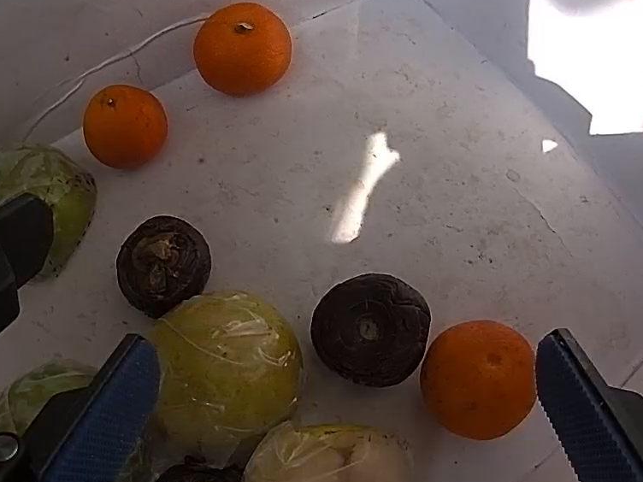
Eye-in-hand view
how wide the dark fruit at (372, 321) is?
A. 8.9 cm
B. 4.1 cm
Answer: B.
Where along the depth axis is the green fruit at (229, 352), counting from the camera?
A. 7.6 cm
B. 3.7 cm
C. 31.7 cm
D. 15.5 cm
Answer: D.
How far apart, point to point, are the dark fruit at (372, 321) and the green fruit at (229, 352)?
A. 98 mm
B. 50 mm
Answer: B.
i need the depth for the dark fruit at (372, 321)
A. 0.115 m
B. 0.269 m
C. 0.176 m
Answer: C.
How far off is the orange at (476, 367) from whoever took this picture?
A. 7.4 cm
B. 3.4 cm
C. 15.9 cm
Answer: C.
